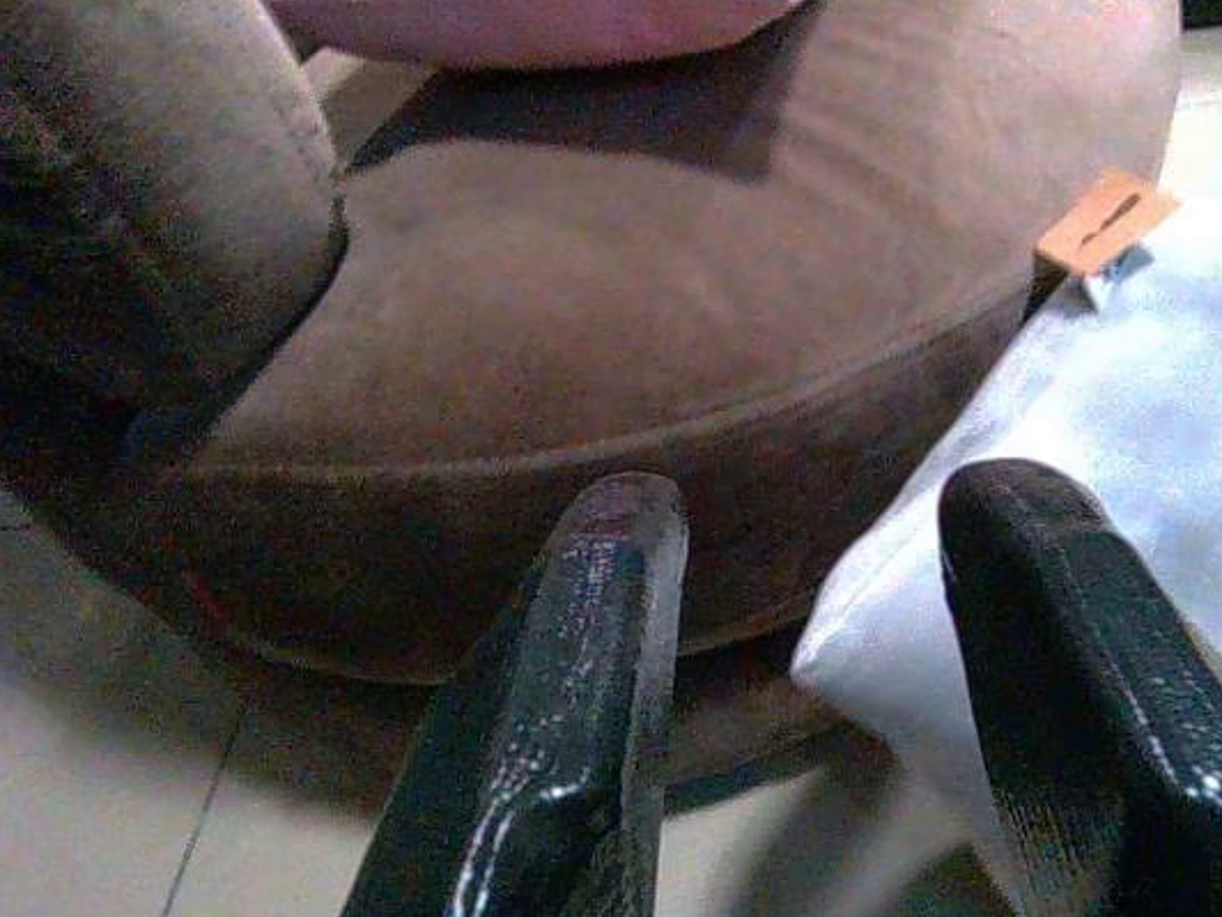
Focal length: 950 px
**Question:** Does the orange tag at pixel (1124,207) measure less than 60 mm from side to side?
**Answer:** yes

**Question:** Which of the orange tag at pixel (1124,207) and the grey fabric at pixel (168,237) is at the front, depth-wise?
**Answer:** the grey fabric

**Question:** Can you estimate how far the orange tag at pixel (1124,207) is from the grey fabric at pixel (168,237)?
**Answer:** 0.355 m

